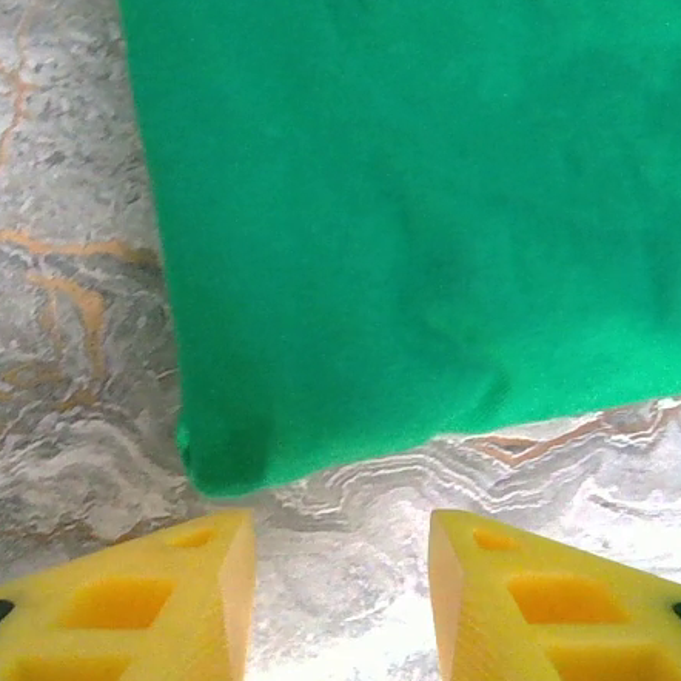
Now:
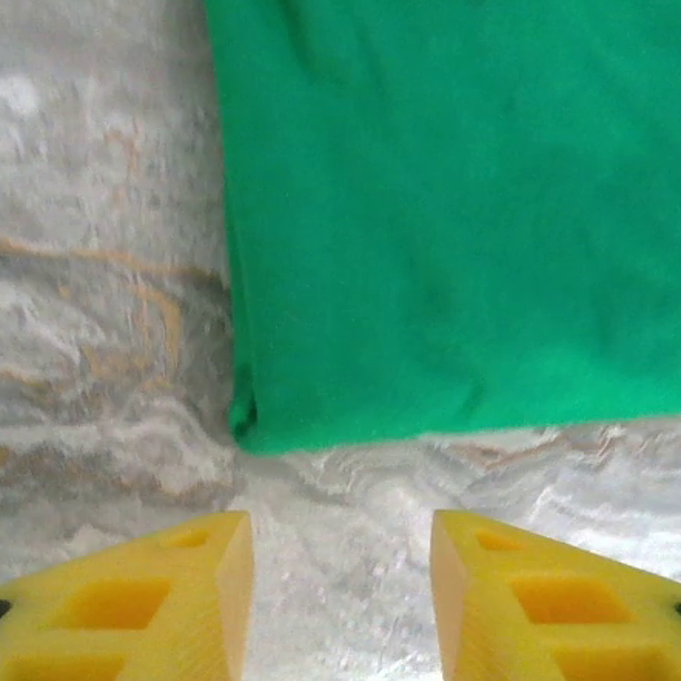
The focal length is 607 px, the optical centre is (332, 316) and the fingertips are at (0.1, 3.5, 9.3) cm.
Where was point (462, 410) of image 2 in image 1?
[478, 411]
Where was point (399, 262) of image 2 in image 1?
[387, 223]
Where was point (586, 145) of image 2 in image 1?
[634, 46]
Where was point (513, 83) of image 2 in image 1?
out of view
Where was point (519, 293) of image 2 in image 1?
[552, 252]
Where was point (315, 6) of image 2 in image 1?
out of view
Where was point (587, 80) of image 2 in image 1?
out of view
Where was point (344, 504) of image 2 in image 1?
[335, 527]
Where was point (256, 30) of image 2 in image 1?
out of view
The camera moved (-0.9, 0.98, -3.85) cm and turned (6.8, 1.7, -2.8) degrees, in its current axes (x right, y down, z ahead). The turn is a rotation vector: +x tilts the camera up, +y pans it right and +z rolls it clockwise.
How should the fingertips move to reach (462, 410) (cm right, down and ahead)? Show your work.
In image 1: (478, 411)
Lens distortion: small
Corrected for the turn = (478, 411) rotated by (-6.8, -1.7, 2.8) degrees = (456, 492)
Parallax in y = 492 - 410 = 82 px
Pixels from centre = 492 - 316 = 176 px
Depth = (focal length * move down - pixels from centre * move ahead) / parallax = (607 * 0.98 - 176 * (-3.85)) / 82 = (594.86 - (-677.6)) / 82 = 1272.46 / 82 = 15.5 cm
Right of the camera = (x - centre x) * depth / focal length = (462 - 332) * 15.5 / 607 = 3.3 cm
Down from the camera = (y - centre y) * depth / focal length = (410 - 316) * 15.5 / 607 = 2.4 cm
Offset = (right, down, depth) - fingertips = (3.3, 2.4, 15.5) - (0.1, 3.5, 9.3) = (3.2, -1.1, 6.2) cm
Would the fingertips close on that exact spot? no
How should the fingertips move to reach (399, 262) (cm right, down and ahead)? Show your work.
In image 1: (387, 223)
Lens distortion: small
Corrected for the turn = (387, 223) rotated by (-6.8, -1.7, 2.8) degrees = (371, 298)
Parallax in y = 298 - 262 = 36 px
Pixels from centre = 298 - 316 = -18 px
Depth = (focal length * move down - pixels from centre * move ahead) / parallax = (607 * 0.98 - (-18) * (-3.85)) / 36 = (594.86 - 69.3) / 36 = 525.56 / 36 = 14.6 cm
Right of the camera = (x - centre x) * depth / focal length = (399 - 332) * 14.6 / 607 = 1.6 cm
Down from the camera = (y - centre y) * depth / focal length = (262 - 316) * 14.6 / 607 = -1.3 cm
Offset = (right, down, depth) - fingertips = (1.6, -1.3, 14.6) - (0.1, 3.5, 9.3) = (1.5, -4.8, 5.3) cm
Would the fingertips close on that exact spot? no
